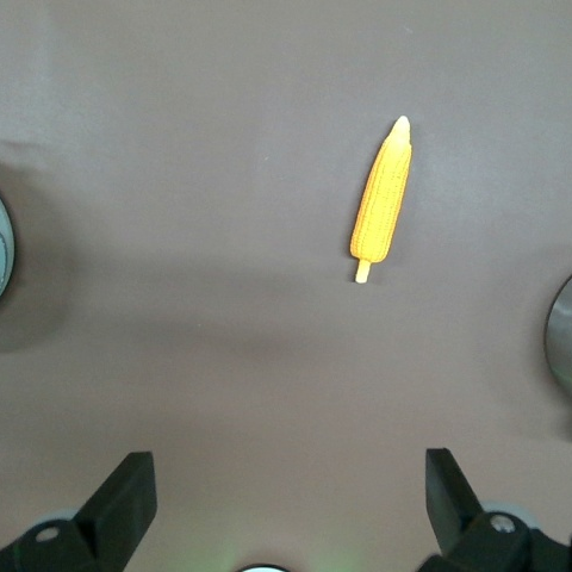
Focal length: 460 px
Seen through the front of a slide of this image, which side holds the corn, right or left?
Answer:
right
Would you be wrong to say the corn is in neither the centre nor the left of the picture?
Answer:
no
